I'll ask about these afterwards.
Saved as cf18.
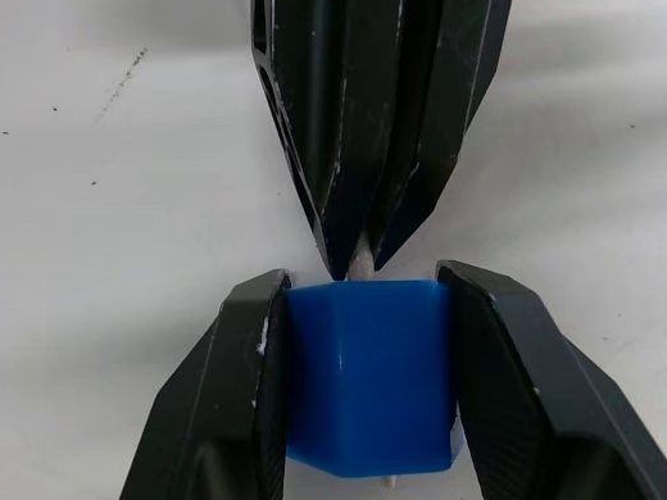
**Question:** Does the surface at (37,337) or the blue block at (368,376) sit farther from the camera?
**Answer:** the surface at (37,337)

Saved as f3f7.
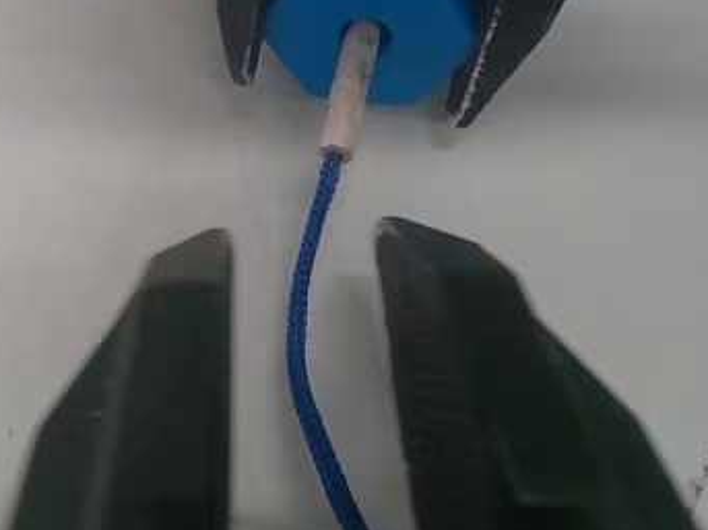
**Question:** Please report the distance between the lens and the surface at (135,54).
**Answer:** around 12.6 cm

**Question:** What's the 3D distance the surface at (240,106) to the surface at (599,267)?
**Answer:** around 5.7 cm

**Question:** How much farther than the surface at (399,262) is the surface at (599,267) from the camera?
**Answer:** around 3.1 cm

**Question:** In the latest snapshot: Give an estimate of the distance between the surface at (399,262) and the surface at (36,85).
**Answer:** around 7.0 cm

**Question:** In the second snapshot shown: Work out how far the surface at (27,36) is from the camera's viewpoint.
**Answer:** around 12.5 cm

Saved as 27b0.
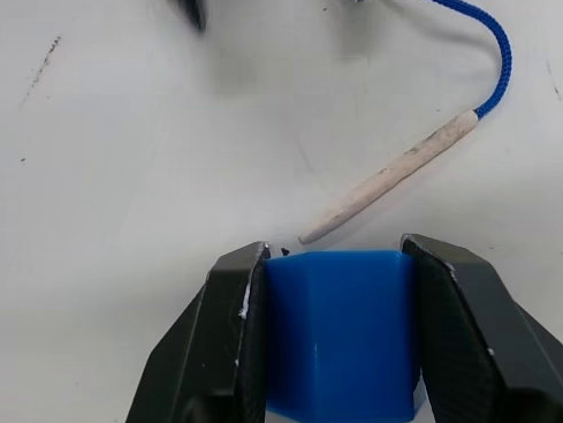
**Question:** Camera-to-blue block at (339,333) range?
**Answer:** around 7.6 cm

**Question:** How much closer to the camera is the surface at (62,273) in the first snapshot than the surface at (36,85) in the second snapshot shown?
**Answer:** 2.0 cm

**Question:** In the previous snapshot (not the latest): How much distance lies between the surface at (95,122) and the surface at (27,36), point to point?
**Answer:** around 2.2 cm

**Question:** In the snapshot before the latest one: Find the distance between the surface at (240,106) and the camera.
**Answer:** around 12.4 cm

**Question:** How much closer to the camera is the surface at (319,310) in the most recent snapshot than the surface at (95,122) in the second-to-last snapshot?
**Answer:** 4.3 cm

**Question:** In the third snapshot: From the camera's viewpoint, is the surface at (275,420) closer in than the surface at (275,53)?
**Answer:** yes

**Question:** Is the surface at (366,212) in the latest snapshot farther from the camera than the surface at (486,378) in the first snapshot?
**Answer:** yes

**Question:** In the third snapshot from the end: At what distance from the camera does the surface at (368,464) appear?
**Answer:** around 7.4 cm

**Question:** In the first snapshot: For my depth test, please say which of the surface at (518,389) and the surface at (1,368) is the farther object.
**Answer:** the surface at (1,368)

